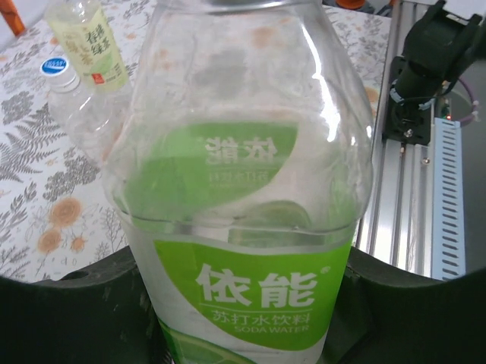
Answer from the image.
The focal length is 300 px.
Between the green label at column 250, row 296 and the blue-and-white cap at column 55, row 67, the greater distance from the camera belongs to the blue-and-white cap.
The estimated width of the blue-and-white cap at column 55, row 67 is 2.8 centimetres.
The distance from the colourless bottle at column 80, row 110 to the pale yellow bottle at column 85, row 38 is 8.4 centimetres.
Along the camera's viewing axis, the colourless bottle at column 80, row 110 is 35.0 centimetres out.
Seen from the camera, the pale yellow bottle at column 85, row 38 lies at a depth of 34.5 centimetres.
